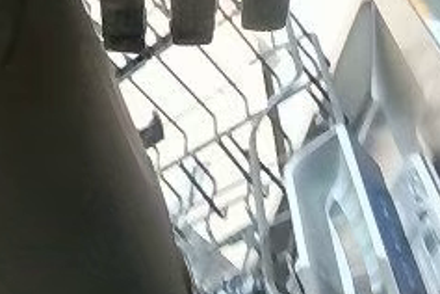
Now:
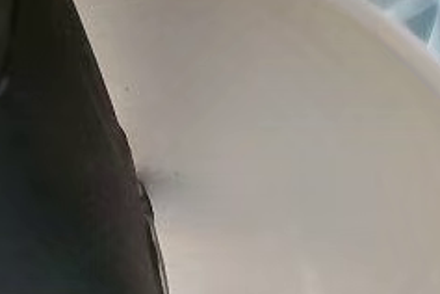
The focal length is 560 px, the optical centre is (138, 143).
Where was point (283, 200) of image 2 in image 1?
out of view
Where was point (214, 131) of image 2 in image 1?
out of view
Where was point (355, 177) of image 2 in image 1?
out of view
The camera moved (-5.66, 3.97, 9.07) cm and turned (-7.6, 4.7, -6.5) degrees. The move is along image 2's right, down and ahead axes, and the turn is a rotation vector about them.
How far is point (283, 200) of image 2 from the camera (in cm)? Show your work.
Same point in image 1: out of view, so can't triangulate
Depth by eye ≈ 13.5 cm
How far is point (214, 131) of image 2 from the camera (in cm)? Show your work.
Same point in image 1: out of view, so can't triangulate
Depth by eye ≈ 11.9 cm
